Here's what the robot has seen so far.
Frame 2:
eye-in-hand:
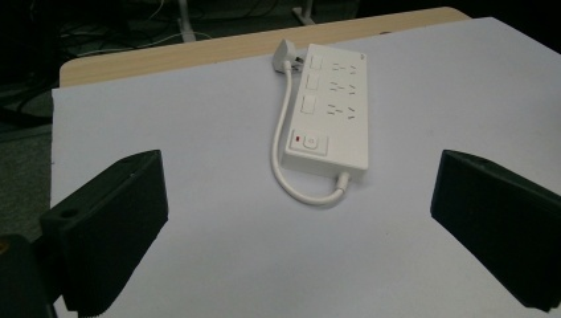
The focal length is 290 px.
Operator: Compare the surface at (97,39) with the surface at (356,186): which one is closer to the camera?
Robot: The surface at (356,186)
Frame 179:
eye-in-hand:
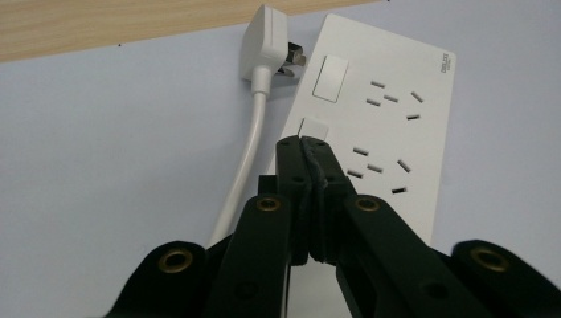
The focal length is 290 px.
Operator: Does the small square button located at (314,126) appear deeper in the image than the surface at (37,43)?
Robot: Nope
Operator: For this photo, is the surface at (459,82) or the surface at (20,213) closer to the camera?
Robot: The surface at (20,213)
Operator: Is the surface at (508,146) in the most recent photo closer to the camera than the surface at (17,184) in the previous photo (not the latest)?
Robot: Yep
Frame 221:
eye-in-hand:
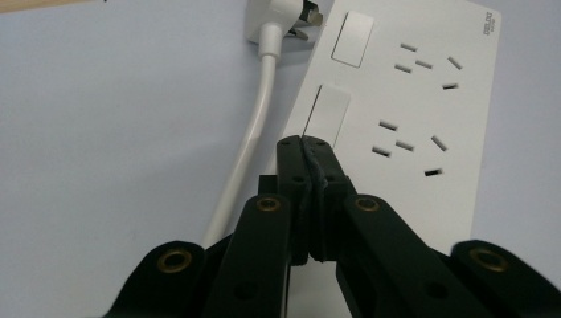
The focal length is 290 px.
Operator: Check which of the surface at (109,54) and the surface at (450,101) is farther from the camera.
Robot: The surface at (109,54)
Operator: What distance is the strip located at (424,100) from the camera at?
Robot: 0.129 m
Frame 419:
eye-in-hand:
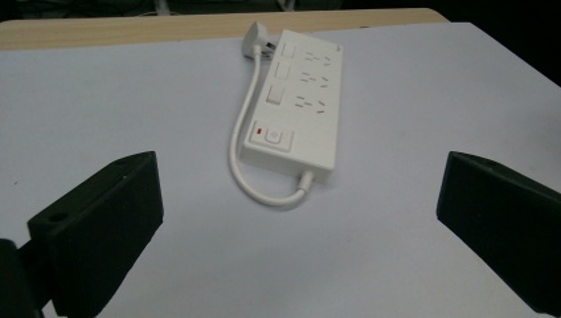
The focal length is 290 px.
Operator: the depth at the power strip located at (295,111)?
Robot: 0.291 m
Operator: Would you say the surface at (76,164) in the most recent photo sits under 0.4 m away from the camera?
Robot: Yep
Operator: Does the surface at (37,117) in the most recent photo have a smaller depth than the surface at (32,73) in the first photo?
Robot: Yep
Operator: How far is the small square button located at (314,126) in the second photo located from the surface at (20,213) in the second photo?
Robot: 0.158 m
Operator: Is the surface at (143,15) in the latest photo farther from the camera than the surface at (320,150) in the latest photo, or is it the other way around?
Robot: The surface at (143,15) in the latest photo
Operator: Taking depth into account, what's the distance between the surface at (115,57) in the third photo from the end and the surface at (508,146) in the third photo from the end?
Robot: 0.259 m
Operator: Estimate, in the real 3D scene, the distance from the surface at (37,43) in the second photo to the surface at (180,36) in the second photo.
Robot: 0.108 m
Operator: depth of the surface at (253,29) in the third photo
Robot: 0.147 m
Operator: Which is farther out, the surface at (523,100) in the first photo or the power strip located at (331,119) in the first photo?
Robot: The surface at (523,100) in the first photo
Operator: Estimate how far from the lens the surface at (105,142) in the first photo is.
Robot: 0.299 m
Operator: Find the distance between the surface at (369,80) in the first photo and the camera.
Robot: 0.413 m
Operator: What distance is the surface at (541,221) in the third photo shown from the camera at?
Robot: 0.141 m
